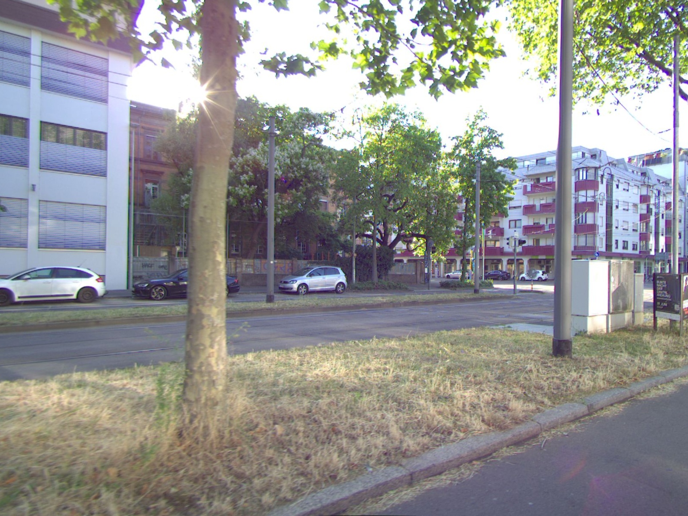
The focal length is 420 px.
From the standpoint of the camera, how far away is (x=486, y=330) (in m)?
8.28

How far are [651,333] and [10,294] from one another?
20255 mm

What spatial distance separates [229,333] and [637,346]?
7.80 metres

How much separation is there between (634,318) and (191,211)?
33.9 ft

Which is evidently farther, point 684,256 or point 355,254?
point 684,256

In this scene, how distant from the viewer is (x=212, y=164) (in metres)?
2.91

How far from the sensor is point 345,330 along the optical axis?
9.76 meters

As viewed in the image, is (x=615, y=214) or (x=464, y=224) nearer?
(x=464, y=224)

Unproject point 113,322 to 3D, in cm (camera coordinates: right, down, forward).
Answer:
(-562, 152, 1073)

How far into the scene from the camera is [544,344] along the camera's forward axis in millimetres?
6902

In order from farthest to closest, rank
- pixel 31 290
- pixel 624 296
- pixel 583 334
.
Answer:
1. pixel 31 290
2. pixel 624 296
3. pixel 583 334

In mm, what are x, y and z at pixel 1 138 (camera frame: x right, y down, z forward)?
(-15905, -5358, 20781)

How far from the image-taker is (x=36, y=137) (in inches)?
847

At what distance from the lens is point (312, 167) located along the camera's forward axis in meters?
26.9

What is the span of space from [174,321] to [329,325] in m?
4.04

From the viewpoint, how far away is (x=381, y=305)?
15504mm

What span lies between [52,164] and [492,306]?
2177 centimetres

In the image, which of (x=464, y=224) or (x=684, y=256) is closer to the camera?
(x=464, y=224)

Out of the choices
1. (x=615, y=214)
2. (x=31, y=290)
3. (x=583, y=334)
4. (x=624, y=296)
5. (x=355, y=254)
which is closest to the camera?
(x=583, y=334)

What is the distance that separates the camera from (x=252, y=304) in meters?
13.3

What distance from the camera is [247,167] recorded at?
2455 centimetres

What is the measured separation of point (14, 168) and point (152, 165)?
21722 millimetres

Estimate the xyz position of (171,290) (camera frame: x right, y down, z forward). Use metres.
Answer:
(-7.81, 1.41, 19.74)
